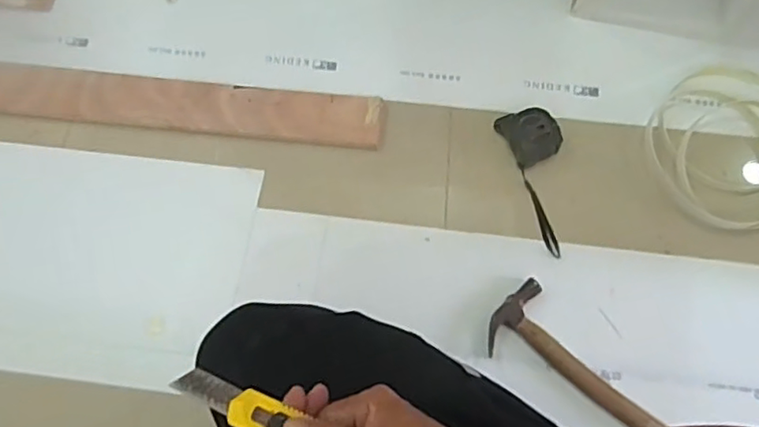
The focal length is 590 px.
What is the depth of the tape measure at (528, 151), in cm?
86.4
